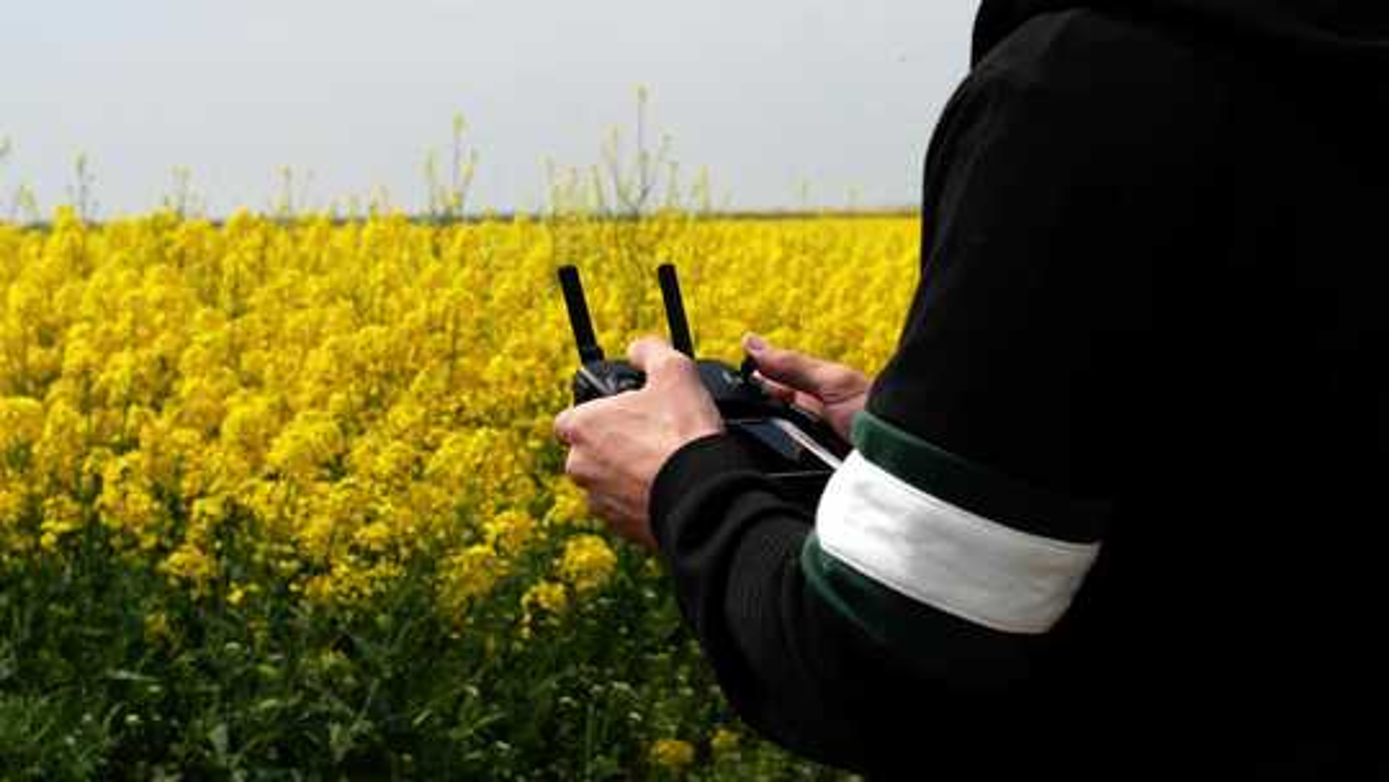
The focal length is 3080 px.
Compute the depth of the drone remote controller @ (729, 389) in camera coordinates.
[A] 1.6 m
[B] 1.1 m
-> A
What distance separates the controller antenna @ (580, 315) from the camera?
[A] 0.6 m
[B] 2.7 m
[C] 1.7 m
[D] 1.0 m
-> C
